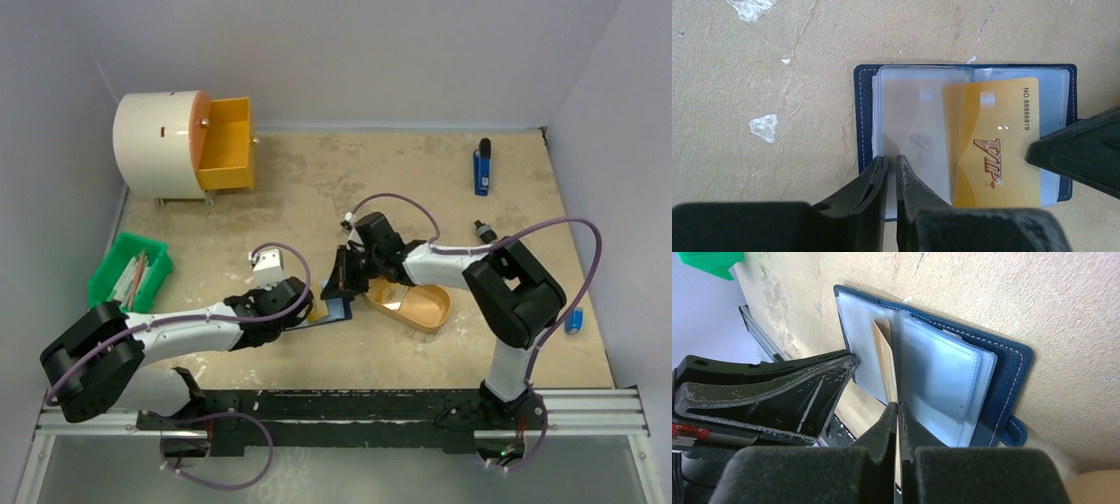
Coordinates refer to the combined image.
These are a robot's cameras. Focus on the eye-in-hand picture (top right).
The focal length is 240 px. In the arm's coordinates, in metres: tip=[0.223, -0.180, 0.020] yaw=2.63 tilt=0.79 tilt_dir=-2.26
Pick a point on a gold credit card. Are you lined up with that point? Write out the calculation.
Gold credit card: at (993, 146)
Where the gripper would land if lowered vertically: (889, 157)
Error right in the picture ~ 0.059 m
Error up in the picture ~ 0.010 m
Picture right, in the arm's axes = (cos(yaw), sin(yaw)) = (cos(2.63), sin(2.63)) = (-0.872, 0.490)
Picture up, in the arm's axes = (-sin(yaw), cos(yaw)) = (-0.490, -0.872)
Move = error right * picture right + error up * picture up = 0.059 * (-0.872, 0.490) + 0.010 * (-0.490, -0.872) = (-0.056, 0.020) m
New position = tip + move = (0.223, -0.180) + (-0.056, 0.020) = (0.167, -0.160) m
Length of the move = sqrt((-0.056)**2 + 0.020**2) = 0.059 m
Lined up (within 0.02 m)? 0.059 >= 0.02, so no
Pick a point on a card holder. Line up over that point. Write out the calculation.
Card holder: at (909, 112)
Where the gripper would land if lowered vertically: (889, 157)
Error right in the picture ~ 0.011 m
Error up in the picture ~ 0.030 m
Picture right, in the arm's axes = (cos(yaw), sin(yaw)) = (cos(2.63), sin(2.63)) = (-0.872, 0.490)
Picture up, in the arm's axes = (-sin(yaw), cos(yaw)) = (-0.490, -0.872)
Move = error right * picture right + error up * picture up = 0.011 * (-0.872, 0.490) + 0.030 * (-0.490, -0.872) = (-0.024, -0.021) m
New position = tip + move = (0.223, -0.180) + (-0.024, -0.021) = (0.199, -0.201) m
Length of the move = sqrt((-0.024)**2 + (-0.021)**2) = 0.032 m
Lined up before moving (within 0.02 m)? 0.032 >= 0.02, so no
